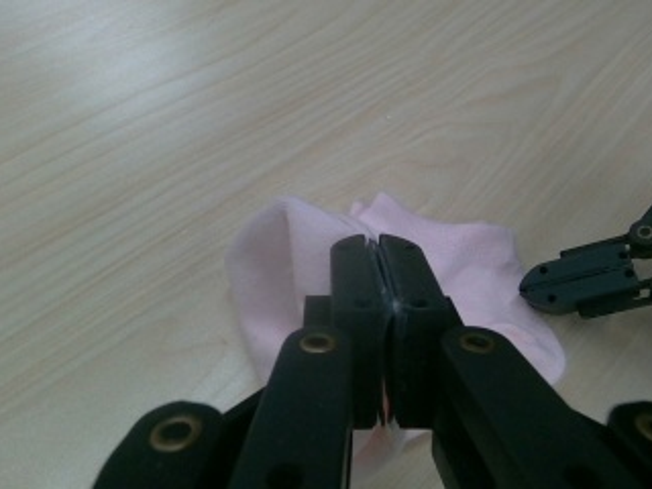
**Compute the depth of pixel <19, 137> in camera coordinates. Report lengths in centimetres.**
20.6 cm.

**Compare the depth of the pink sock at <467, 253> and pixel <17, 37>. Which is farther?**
Pixel <17, 37>.

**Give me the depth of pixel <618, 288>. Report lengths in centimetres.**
15.7 cm.

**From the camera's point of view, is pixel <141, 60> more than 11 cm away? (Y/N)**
Y.

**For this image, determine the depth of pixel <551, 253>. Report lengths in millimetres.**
203 mm.

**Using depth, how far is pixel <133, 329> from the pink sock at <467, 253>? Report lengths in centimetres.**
14.0 cm.

